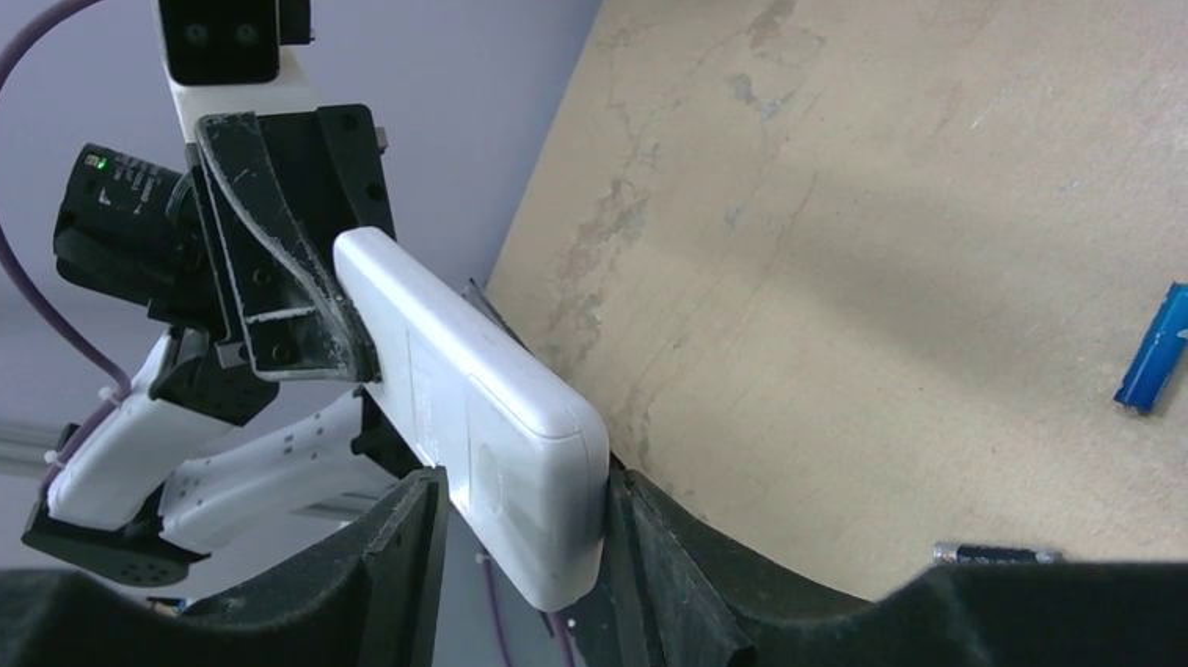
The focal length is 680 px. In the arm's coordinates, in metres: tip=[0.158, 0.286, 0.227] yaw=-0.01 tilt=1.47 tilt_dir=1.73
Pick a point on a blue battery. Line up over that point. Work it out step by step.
Blue battery: at (1135, 399)
Spot straight below the gripper: (526, 467)
Error right in the image ≈ 0.049 m
Error up in the image ≈ 0.046 m
Image right, in the arm's axes = (cos(yaw), sin(yaw)) = (cos(-0.01), sin(-0.01)) = (1.000, -0.010)
Image up, in the arm's axes = (-sin(yaw), cos(yaw)) = (0.010, 1.000)
Move = error right × image right + error up × image up = 0.049 × (1.000, -0.010) + 0.046 × (0.010, 1.000) = (0.049, 0.046) m
Target = tip + move = (0.158, 0.286) + (0.049, 0.046) = (0.207, 0.332) m
Distance to move = √(0.049² + 0.046²) = 0.067 m
Lined up already (within 0.02 m)? 0.067 ≥ 0.02, so no
